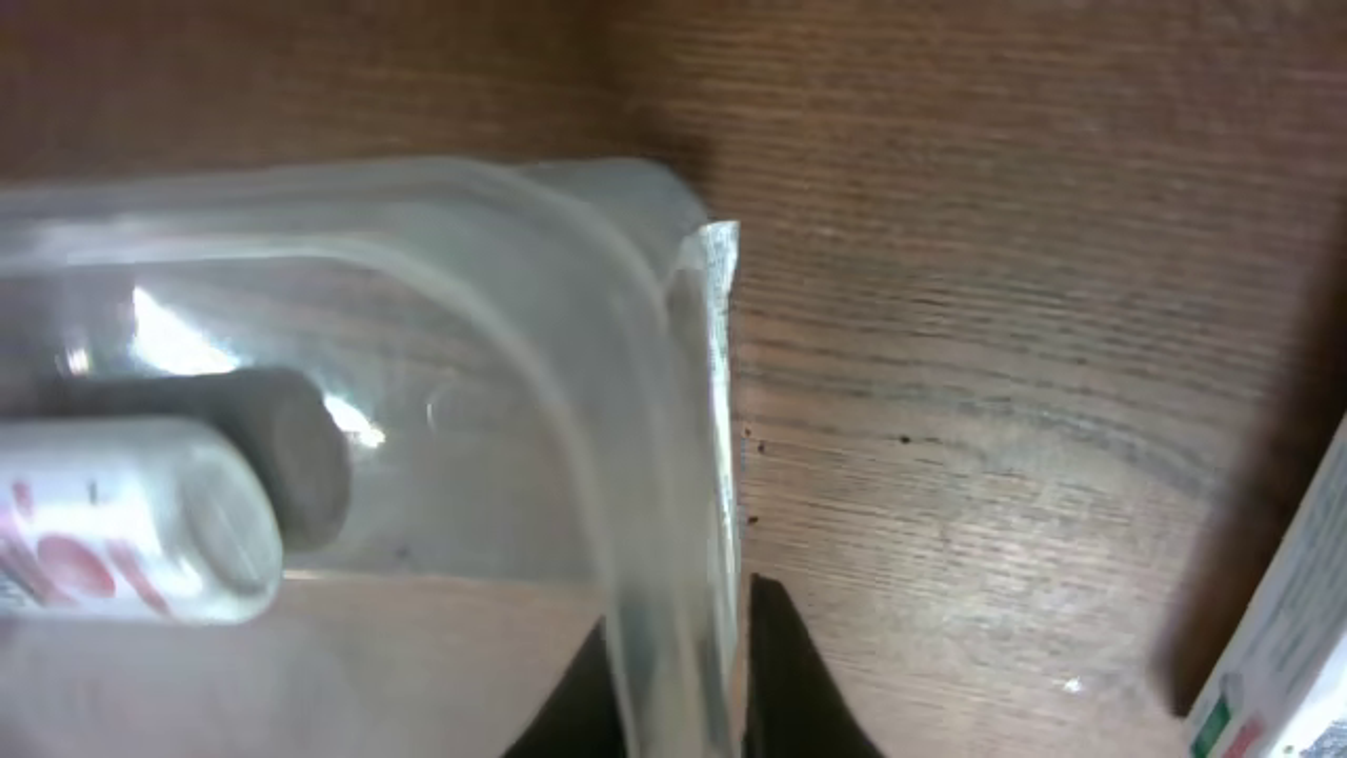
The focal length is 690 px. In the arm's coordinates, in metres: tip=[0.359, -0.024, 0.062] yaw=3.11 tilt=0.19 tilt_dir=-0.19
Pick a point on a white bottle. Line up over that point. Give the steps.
White bottle: pixel (137, 519)
Going straight down, the gripper lands at: (723, 413)
Error right in the image: about -0.135 m
Error up in the image: about -0.025 m
Image right, in the arm's axes = (cos(yaw), sin(yaw)) = (cos(3.11), sin(3.11)) = (-1.000, 0.032)
Image up, in the arm's axes = (-sin(yaw), cos(yaw)) = (-0.032, -1.000)
Move = error right * image right + error up * image up = -0.135 * (-1.000, 0.032) + (-0.025) * (-0.032, -1.000) = (0.136, 0.021) m
Goal = tip + move = (0.359, -0.024) + (0.136, 0.021) = (0.495, -0.003) m
Length of the move = sqrt(0.136^2 + 0.021^2) = 0.138 m
Lined up before the move (within 0.02 m)? 0.138 >= 0.02, so no
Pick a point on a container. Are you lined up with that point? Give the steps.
Container: pixel (470, 291)
Going straight down, the gripper lands at: (723, 413)
Error right in the image: about -0.059 m
Error up in the image: about 0.026 m
Image right, in the arm's axes = (cos(yaw), sin(yaw)) = (cos(3.11), sin(3.11)) = (-1.000, 0.032)
Image up, in the arm's axes = (-sin(yaw), cos(yaw)) = (-0.032, -1.000)
Move = error right * image right + error up * image up = -0.059 * (-1.000, 0.032) + 0.026 * (-0.032, -1.000) = (0.058, -0.028) m
Goal = tip + move = (0.359, -0.024) + (0.058, -0.028) = (0.417, -0.052) m
Length of the move = sqrt(0.058^2 + (-0.028)^2) = 0.064 m
Lined up (within 0.02 m)? 0.064 >= 0.02, so no
